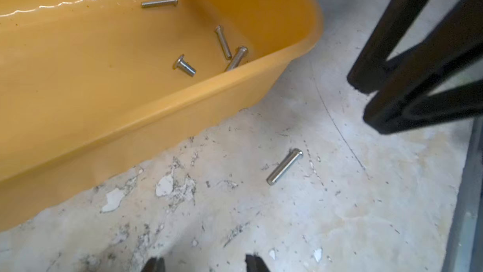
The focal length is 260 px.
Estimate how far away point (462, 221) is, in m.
0.189
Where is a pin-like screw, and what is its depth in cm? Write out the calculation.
Pixel: (170, 0)
Opposite edges: (141, 6), (177, 0)
Span in the image = √((177 − 141)² + (6 − 0)²) = 36 px
Actual span ≈ 3.2 cm
Depth = focal length × actual span / span in the image = 260 × 3.2 / 36 = 23.1 cm
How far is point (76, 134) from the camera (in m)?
0.085
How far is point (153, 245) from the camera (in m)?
0.135
